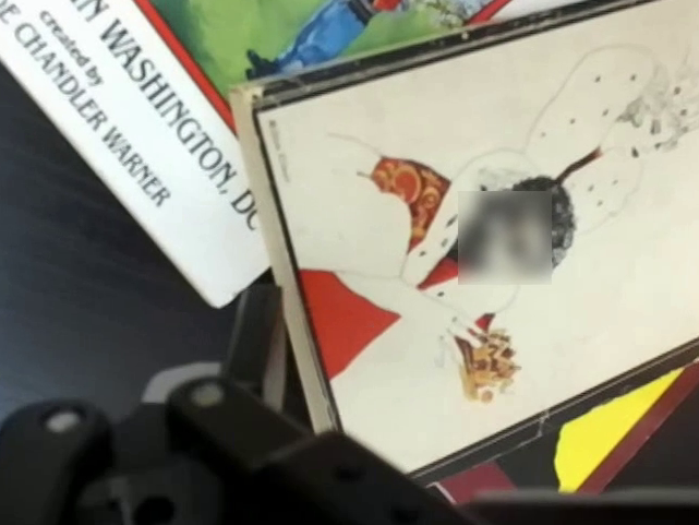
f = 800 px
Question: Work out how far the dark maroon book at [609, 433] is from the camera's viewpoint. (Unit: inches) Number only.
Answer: 10.1

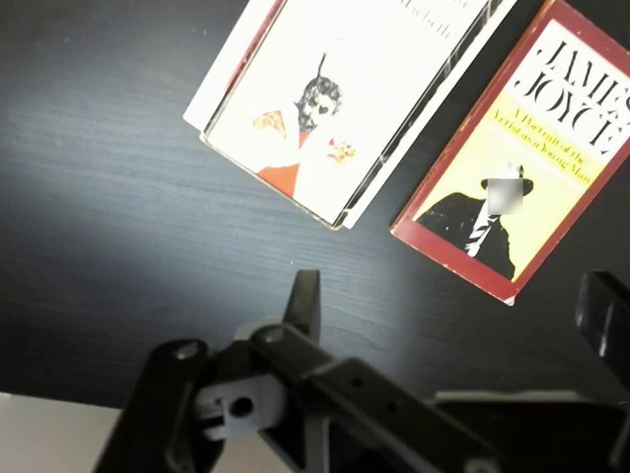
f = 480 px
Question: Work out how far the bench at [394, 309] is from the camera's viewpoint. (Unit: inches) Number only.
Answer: 14.6

